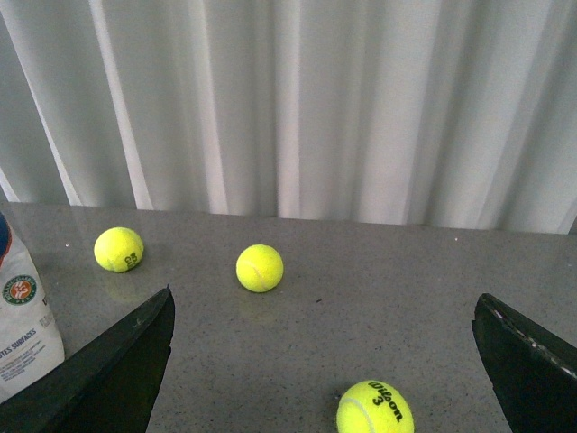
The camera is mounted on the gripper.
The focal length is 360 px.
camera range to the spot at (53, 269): 22in
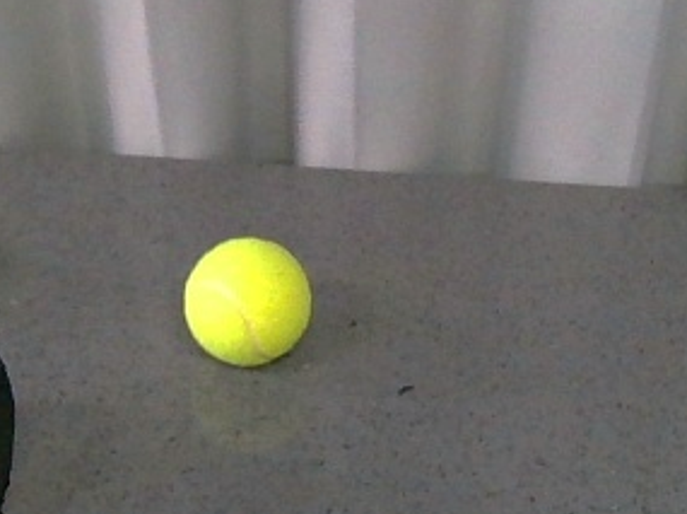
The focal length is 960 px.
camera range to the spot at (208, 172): 28in
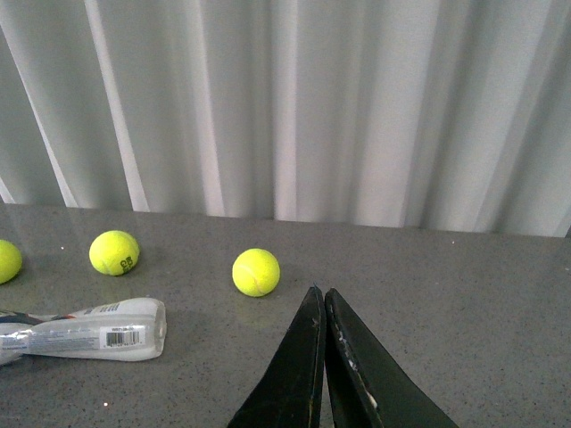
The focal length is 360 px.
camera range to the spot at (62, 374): 16in
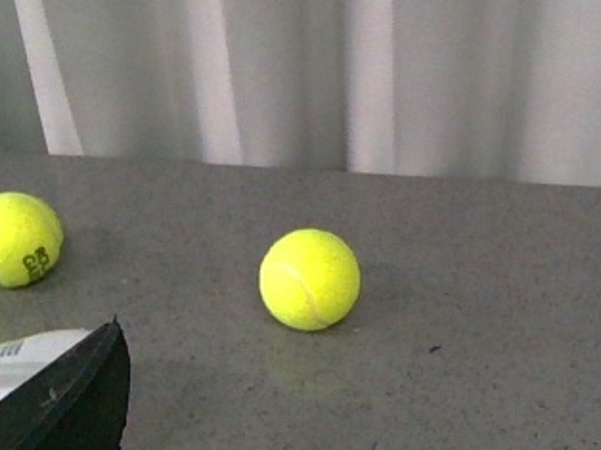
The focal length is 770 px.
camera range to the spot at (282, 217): 26in
